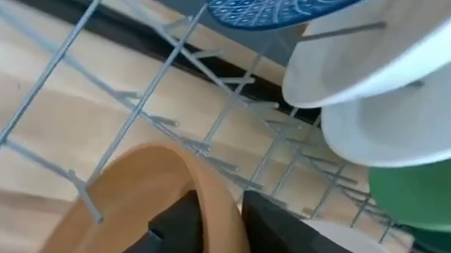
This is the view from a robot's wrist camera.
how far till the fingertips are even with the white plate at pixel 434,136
7 cm.
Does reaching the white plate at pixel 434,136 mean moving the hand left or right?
Right.
